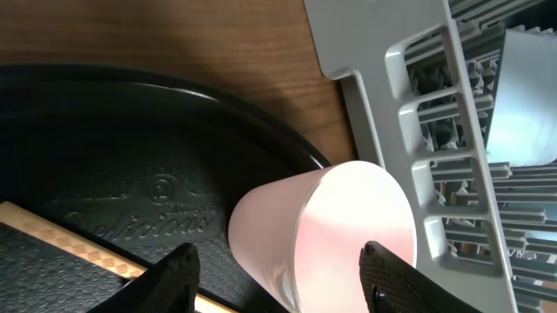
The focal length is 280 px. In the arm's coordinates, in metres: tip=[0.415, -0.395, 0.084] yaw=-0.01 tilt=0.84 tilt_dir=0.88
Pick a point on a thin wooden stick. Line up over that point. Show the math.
Thin wooden stick: at (16, 216)
Spot straight below the gripper: (195, 233)
Offset right in the image ≈ -0.078 m
Offset up in the image ≈ 0.010 m
Image right, in the arm's axes = (cos(yaw), sin(yaw)) = (cos(-0.01), sin(-0.01)) = (1.000, -0.010)
Image up, in the arm's axes = (-sin(yaw), cos(yaw)) = (0.010, 1.000)
Move = offset right × image right + offset up × image up = -0.078 × (1.000, -0.010) + 0.010 × (0.010, 1.000) = (-0.078, 0.011) m
Target = tip + move = (0.415, -0.395) + (-0.078, 0.011) = (0.337, -0.384) m
Length of the move = √((-0.078)² + 0.011²) = 0.079 m
Lined up before the move (within 0.02 m)? 0.079 ≥ 0.02, so no
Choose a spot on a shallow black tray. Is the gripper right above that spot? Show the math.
Shallow black tray: at (137, 150)
Spot straight below the gripper: (195, 233)
Offset right in the image ≈ -0.033 m
Offset up in the image ≈ 0.044 m
Image right, in the arm's axes = (cos(yaw), sin(yaw)) = (cos(-0.01), sin(-0.01)) = (1.000, -0.010)
Image up, in the arm's axes = (-sin(yaw), cos(yaw)) = (0.010, 1.000)
Move = offset right × image right + offset up × image up = -0.033 × (1.000, -0.010) + 0.044 × (0.010, 1.000) = (-0.033, 0.044) m
Target = tip + move = (0.415, -0.395) + (-0.033, 0.044) = (0.382, -0.351) m
Length of the move = √((-0.033)² + 0.044²) = 0.055 m
Lined up (within 0.02 m)? 0.055 ≥ 0.02, so no
